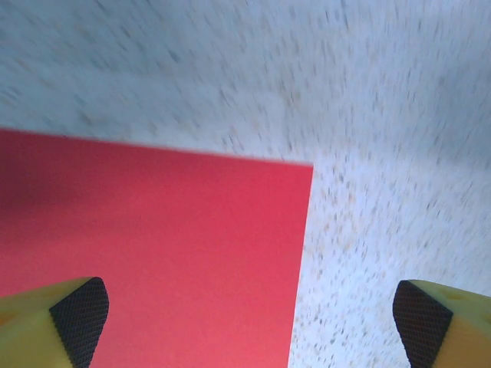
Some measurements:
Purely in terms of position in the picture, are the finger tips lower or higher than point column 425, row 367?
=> higher
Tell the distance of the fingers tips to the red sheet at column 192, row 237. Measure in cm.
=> 6.5 cm
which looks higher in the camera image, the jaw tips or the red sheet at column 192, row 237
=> the red sheet at column 192, row 237
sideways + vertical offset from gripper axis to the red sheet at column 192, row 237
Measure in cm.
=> 2.9 cm to the left, then 2.0 cm down
